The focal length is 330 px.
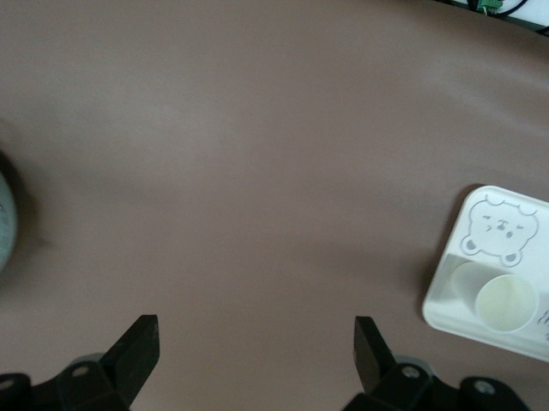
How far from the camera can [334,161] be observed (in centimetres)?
46.2

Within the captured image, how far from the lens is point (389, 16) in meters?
0.433

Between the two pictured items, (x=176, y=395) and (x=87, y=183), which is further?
(x=176, y=395)

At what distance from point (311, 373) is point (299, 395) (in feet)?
0.135

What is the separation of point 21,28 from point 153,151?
0.233m

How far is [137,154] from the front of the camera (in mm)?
464

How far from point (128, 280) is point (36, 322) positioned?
0.162 meters

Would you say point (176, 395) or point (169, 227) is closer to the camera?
point (169, 227)

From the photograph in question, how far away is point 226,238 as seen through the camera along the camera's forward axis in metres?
0.481

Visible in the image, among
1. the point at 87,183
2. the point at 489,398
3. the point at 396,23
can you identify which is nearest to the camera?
the point at 489,398

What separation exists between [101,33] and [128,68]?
5.6 cm

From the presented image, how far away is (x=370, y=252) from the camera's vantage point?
1.579 feet

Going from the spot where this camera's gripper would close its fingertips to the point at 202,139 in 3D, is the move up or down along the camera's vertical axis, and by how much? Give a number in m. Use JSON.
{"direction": "up", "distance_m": 0.159}

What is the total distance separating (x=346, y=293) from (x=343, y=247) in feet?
0.228

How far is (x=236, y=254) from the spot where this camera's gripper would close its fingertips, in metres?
0.323

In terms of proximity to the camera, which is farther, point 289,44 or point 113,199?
point 113,199

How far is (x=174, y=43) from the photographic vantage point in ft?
1.447

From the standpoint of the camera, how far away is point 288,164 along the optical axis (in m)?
0.464

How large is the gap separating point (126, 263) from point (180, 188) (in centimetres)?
13.9

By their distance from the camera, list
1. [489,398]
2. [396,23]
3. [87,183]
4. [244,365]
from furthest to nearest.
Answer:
[244,365]
[87,183]
[396,23]
[489,398]

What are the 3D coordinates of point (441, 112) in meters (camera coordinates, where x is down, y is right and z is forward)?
(-0.132, 0.224, 0.450)

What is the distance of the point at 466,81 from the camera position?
44.4 centimetres

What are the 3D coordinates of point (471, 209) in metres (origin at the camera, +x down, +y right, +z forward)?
(0.000, 0.274, 0.467)

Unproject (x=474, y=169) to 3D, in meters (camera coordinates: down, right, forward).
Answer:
(-0.056, 0.276, 0.461)

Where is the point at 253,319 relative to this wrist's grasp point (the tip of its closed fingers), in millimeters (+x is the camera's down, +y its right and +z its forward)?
(104, -25, 335)

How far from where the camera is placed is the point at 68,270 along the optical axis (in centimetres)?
49.1

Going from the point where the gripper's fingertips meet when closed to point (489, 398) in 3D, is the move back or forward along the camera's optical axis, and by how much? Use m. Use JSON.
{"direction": "back", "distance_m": 0.073}
